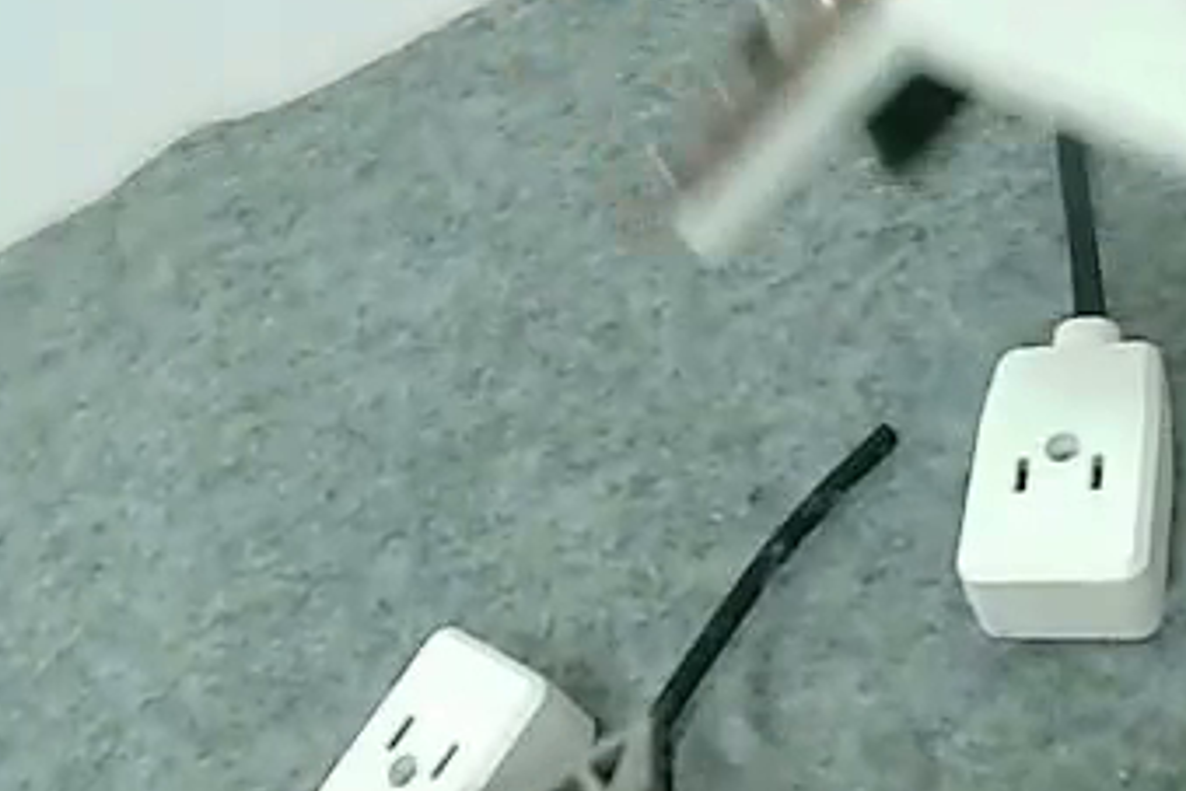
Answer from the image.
Question: Before I do anything, I need to know how wide the smooth white outlet socket is. In cm, please. Just the number.
Answer: 3.1

Question: Tell me: the fuzzy grey table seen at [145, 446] or the smooth white outlet socket, which is nearer the camera?
Answer: smooth white outlet socket

